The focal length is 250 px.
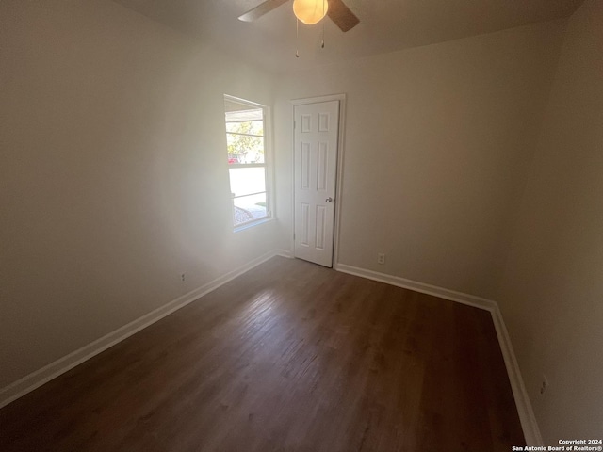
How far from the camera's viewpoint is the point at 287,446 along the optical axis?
1311 mm

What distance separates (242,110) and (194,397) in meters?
2.97

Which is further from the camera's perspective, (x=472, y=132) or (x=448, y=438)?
(x=472, y=132)

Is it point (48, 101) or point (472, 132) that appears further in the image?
point (472, 132)

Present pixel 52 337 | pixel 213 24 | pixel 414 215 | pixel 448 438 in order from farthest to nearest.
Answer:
pixel 414 215 → pixel 213 24 → pixel 52 337 → pixel 448 438

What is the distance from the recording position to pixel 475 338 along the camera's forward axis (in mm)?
2119

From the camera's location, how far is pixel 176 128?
225 cm

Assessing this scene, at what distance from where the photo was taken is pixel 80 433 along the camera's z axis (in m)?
1.37

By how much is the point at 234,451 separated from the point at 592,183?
228 centimetres

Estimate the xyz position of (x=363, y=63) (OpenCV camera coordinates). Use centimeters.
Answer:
(66, -174, 265)

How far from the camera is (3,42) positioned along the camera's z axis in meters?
1.33

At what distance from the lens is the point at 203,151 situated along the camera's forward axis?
253 cm

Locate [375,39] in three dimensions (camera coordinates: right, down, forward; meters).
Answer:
(0.66, -1.66, 2.20)

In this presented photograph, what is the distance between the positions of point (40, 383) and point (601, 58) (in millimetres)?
3893

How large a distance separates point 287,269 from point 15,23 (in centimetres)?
298

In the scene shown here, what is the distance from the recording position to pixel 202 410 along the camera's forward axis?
59.0 inches

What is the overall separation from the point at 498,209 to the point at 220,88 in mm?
2994

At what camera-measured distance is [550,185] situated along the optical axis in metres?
1.73

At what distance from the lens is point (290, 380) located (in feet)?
5.57

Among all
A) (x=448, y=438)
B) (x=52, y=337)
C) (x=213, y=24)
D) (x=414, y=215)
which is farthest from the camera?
(x=414, y=215)

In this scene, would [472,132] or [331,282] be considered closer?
[472,132]

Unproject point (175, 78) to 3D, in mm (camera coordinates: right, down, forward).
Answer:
(-1105, -1295, 2178)

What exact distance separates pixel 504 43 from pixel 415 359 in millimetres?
2654
